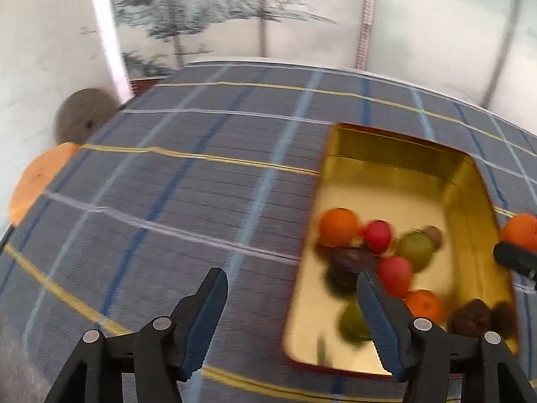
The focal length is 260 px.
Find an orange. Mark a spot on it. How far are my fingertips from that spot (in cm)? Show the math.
Where the fingertips would meet: at (290, 272), depth ≈ 13.1 cm
Orange: at (339, 223), depth ≈ 20.0 cm
Forward = object depth − fingertip depth = 20.0 − 13.1 = 6.9 cm
Right of the fingertips ≈ 3.9 cm
Down from the fingertips ≈ -2.0 cm
Straight-line distance = √(forward² + right² + down²) = √(6.9² + 3.9² + (-2.0)²) = 8.2 cm
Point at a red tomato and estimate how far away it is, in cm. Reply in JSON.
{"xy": [376, 233], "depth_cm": 20.1}
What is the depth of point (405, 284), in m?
0.171
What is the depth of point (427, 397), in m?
0.043
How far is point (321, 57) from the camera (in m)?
0.853
